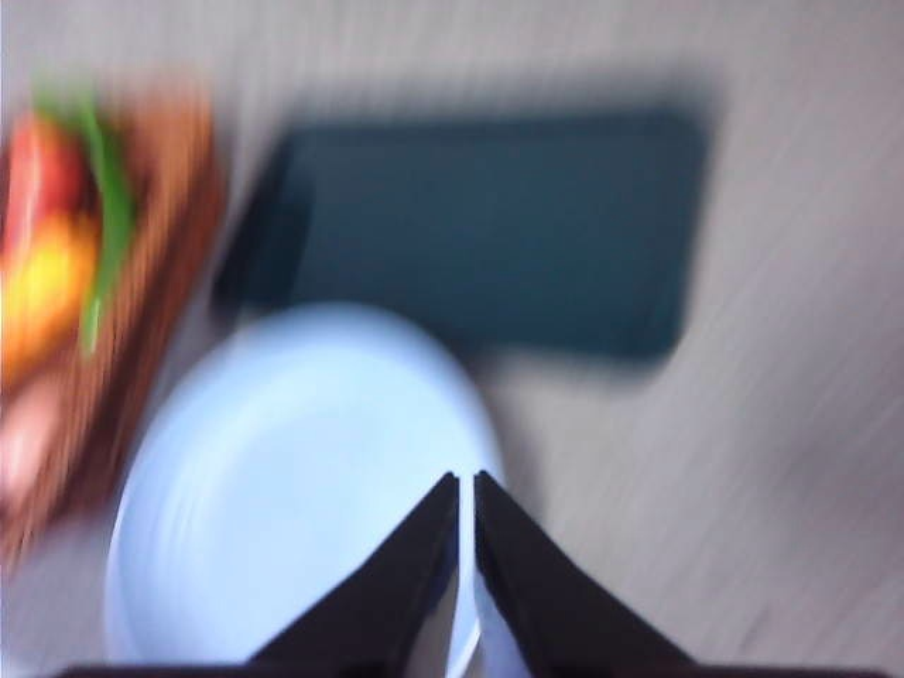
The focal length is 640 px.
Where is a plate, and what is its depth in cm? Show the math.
Pixel: (297, 445)
Opposite edges: (106, 591), (446, 353)
Span in the image = sqrt((446 - 106)**2 + (591 - 353)**2) = 415 px
True span ~ 19.5 cm
Distance from the camera = focal length * true span / span in the image = 640 * 19.5 / 415 = 30.1 cm
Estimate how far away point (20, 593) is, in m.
0.352
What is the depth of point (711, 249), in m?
0.286
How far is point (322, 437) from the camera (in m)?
0.319
